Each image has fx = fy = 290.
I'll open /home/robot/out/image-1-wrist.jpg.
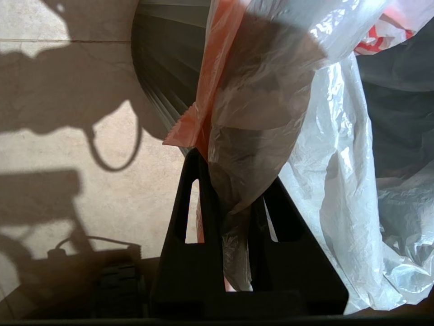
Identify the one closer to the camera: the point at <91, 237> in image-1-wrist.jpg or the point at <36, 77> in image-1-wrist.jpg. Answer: point at <36, 77> in image-1-wrist.jpg
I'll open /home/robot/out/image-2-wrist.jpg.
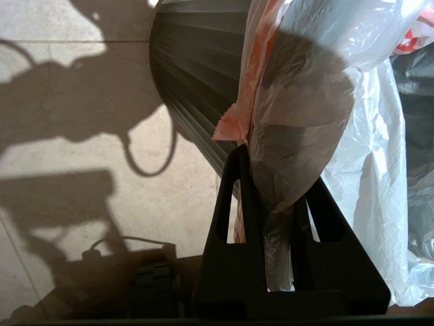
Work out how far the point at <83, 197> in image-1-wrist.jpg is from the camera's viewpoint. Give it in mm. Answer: 435
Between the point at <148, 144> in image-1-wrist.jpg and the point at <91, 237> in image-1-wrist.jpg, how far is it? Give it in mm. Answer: 191
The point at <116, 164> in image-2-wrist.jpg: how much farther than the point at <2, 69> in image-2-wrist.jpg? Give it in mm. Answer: 82
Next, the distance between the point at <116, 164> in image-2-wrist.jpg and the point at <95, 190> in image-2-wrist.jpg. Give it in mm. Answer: 53
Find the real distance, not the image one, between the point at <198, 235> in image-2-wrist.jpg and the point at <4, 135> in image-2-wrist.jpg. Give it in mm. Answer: 321
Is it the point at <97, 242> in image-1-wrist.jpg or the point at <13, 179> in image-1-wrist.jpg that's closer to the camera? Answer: point at <13, 179> in image-1-wrist.jpg
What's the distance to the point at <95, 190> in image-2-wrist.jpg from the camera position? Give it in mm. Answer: 450
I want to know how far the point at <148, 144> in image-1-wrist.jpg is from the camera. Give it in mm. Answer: 426
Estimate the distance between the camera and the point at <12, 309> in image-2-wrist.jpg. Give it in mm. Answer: 519
